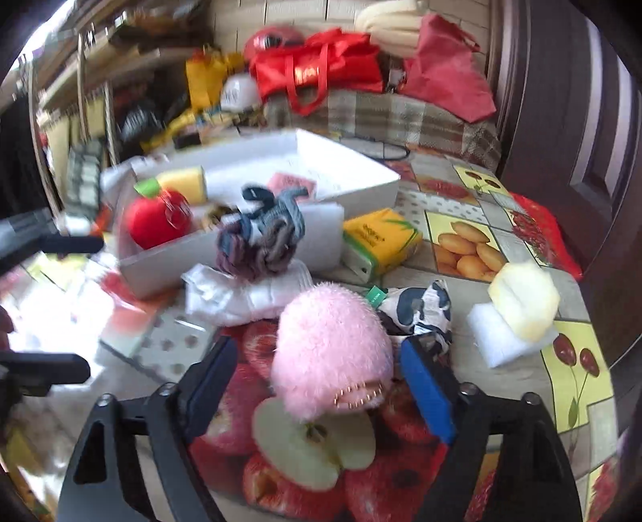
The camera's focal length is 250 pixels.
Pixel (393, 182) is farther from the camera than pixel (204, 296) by 0.113 m.
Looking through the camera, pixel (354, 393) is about 0.095 m away.
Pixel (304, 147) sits 0.394 m from the camera.
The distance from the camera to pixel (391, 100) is 0.545 m.
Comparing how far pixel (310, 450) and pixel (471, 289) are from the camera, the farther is pixel (471, 289).
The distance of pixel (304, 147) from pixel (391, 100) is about 0.375 m.
